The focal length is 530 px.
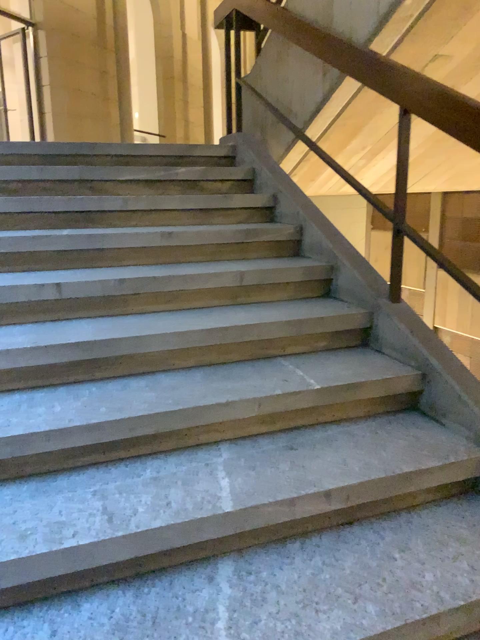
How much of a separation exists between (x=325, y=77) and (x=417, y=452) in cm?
195

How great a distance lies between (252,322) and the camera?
198cm

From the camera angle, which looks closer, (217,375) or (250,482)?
(250,482)

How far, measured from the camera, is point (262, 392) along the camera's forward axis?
169cm

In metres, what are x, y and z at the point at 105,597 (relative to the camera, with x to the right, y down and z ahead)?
(-0.31, 0.66, 1.24)

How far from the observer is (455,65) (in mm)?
2633

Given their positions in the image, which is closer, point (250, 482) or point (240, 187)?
point (250, 482)

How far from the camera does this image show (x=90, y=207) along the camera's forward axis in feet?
8.65

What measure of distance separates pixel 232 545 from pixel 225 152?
249 centimetres

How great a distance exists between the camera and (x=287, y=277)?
7.58 feet

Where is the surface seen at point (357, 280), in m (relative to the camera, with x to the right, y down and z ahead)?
(0.50, -0.14, 2.23)

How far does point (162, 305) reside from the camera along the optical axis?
7.08 feet

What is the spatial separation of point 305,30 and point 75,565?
2347 mm

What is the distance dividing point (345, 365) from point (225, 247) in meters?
0.91

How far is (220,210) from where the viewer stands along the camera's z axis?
2869 mm

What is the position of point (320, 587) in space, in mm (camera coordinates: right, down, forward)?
(191, 647, 1252)

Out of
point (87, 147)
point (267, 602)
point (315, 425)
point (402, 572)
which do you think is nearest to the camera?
point (267, 602)

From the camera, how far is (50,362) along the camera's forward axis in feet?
5.71

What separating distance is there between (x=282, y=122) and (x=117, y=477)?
212 centimetres

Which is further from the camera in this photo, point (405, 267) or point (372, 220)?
point (372, 220)

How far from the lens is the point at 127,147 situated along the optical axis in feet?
9.99

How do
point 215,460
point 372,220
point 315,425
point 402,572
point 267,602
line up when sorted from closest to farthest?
1. point 267,602
2. point 402,572
3. point 215,460
4. point 315,425
5. point 372,220

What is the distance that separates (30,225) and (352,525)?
1.84 metres
